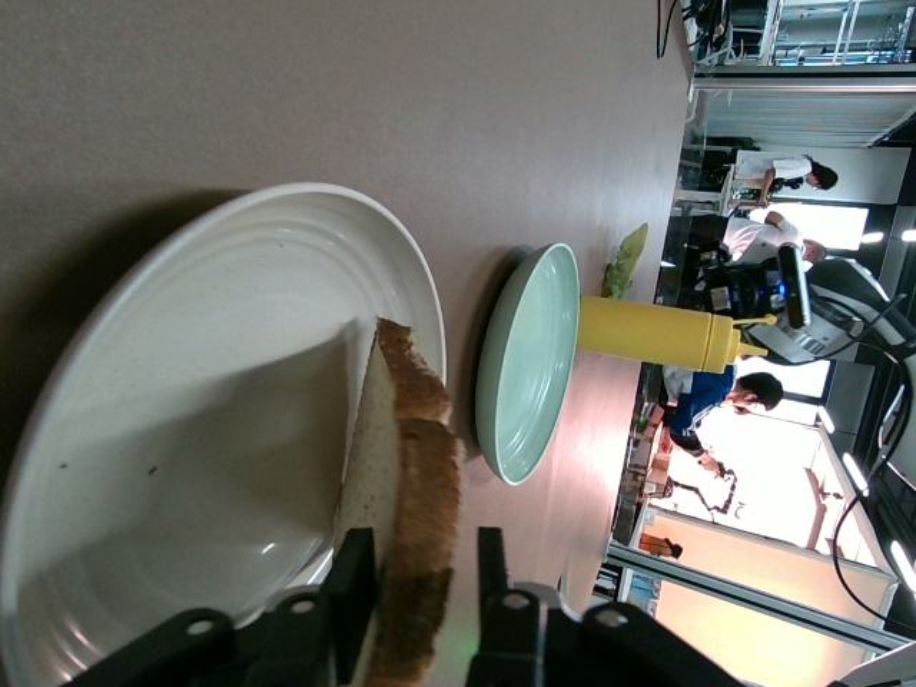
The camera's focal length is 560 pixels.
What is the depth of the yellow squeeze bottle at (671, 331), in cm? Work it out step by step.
Physical size ~ 6.5 cm
Endpoints: (666, 366), (676, 308)
Size in pixels = sqrt((676 - 666)**2 + (366 - 308)**2) = 59 px
Depth = focal length * physical size / size in pixels = 560 * 6.5 / 59 = 61.7 cm
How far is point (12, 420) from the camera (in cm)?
13.4
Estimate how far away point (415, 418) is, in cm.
15.3
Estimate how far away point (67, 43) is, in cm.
13.2
